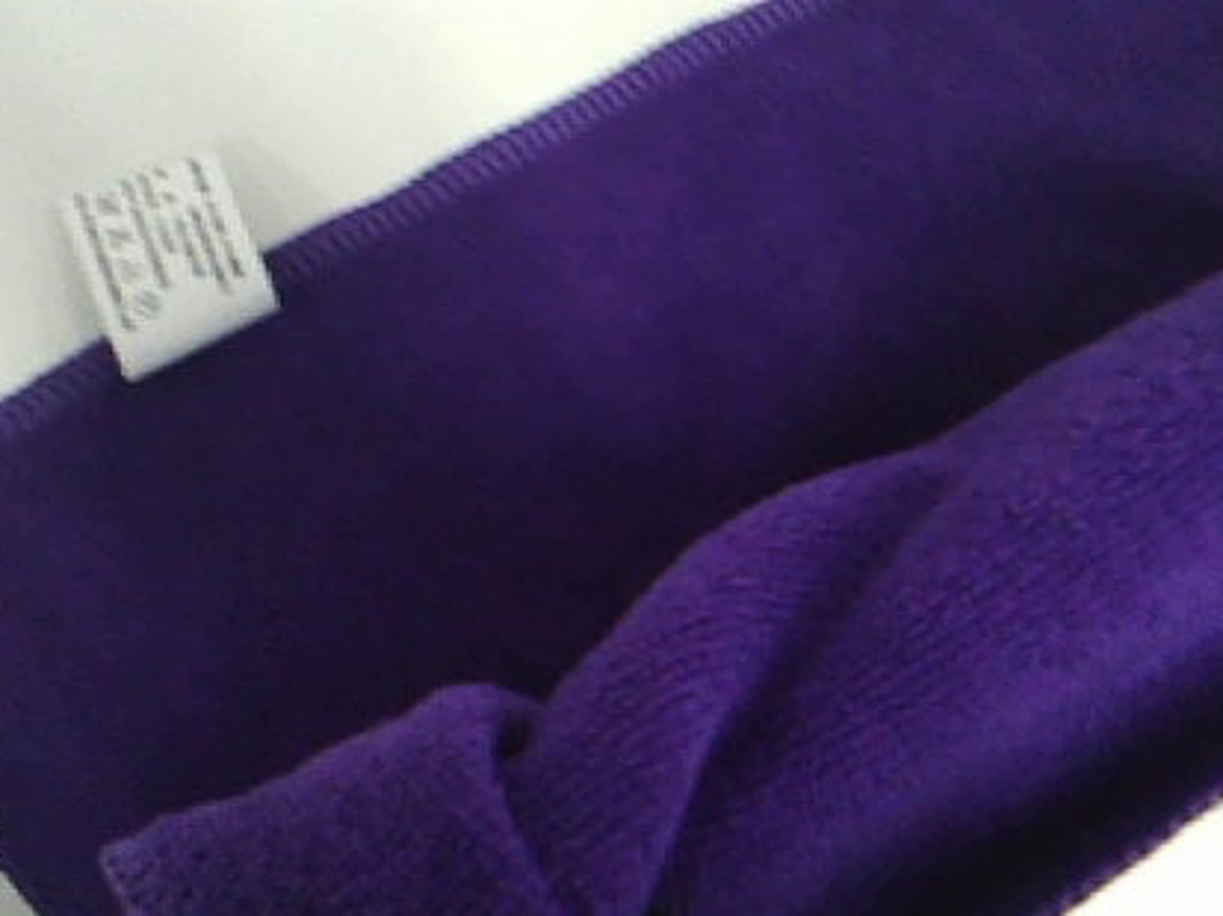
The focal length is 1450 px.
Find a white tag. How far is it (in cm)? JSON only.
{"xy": [169, 270], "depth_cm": 22.5}
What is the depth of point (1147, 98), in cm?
24.8
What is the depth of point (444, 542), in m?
0.226
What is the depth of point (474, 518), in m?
0.227
